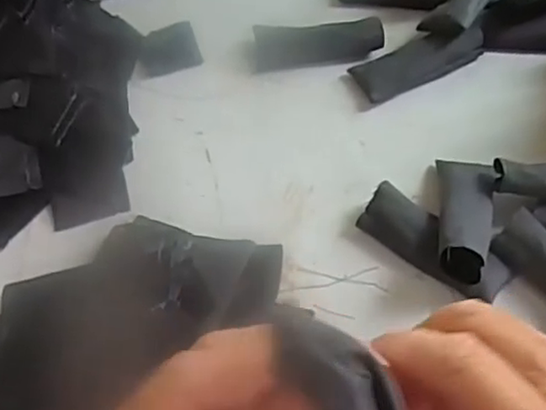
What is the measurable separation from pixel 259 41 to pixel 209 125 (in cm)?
9.3

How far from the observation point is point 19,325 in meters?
0.43

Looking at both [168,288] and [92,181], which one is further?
[92,181]

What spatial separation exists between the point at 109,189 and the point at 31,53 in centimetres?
13.5

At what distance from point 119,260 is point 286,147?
0.15 metres

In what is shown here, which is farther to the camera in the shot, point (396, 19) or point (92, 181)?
point (396, 19)

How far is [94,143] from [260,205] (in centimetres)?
13.9

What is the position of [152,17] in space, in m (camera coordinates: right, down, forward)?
(-0.110, -0.173, 0.620)

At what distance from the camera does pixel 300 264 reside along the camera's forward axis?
0.45 meters

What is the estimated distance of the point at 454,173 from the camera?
45.8 cm

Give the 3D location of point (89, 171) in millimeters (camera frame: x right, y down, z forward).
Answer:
(-137, -25, 507)

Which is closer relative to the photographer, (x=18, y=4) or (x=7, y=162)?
(x=7, y=162)

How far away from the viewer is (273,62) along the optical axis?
562 mm

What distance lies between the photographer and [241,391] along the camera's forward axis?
0.15 m

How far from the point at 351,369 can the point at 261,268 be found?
301 millimetres

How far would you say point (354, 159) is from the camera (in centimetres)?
50.1

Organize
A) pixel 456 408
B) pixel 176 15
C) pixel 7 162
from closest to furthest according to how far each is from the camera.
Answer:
pixel 456 408, pixel 7 162, pixel 176 15

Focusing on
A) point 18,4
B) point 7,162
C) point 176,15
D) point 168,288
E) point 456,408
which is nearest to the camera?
point 456,408

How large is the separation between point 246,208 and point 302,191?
0.139ft

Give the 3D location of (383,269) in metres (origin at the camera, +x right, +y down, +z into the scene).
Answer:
(0.074, 0.043, 0.443)

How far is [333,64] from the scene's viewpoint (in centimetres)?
55.6

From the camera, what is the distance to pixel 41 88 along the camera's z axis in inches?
20.68

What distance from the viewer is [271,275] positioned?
43.4 centimetres
